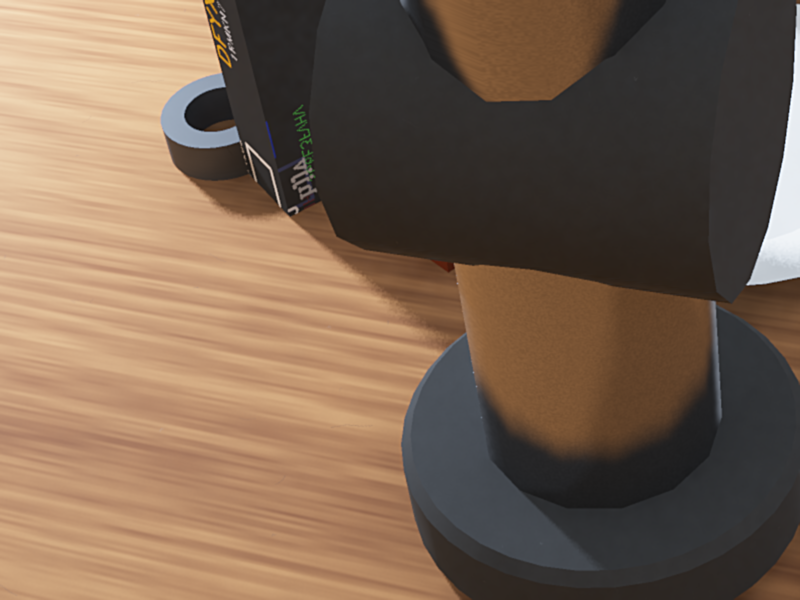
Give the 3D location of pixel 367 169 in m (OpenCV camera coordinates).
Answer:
(-0.009, -0.038, 0.568)

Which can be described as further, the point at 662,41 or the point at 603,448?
the point at 603,448

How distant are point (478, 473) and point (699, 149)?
0.192 m

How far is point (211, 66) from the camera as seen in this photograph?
936 mm

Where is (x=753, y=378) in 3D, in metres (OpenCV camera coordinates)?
(0.124, 0.028, 0.694)

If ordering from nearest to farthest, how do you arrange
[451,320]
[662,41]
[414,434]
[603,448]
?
[662,41] → [603,448] → [414,434] → [451,320]

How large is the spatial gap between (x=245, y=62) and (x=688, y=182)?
1.009ft

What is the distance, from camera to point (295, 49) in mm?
799

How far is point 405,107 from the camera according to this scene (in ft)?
1.822

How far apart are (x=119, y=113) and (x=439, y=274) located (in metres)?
0.200

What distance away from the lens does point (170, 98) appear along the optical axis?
891 millimetres

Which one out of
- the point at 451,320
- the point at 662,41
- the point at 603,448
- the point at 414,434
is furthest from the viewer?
the point at 451,320

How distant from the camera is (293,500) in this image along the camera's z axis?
732 mm

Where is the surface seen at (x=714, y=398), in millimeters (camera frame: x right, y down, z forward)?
(106, 33, 667)

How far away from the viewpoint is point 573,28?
1.718 feet

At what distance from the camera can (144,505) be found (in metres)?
0.741

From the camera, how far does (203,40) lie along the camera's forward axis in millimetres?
952

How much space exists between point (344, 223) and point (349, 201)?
13mm

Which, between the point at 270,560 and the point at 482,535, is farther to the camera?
the point at 270,560

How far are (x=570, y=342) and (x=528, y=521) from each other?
0.083 m

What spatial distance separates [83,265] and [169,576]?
182 millimetres

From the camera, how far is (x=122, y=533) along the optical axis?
2.405 feet
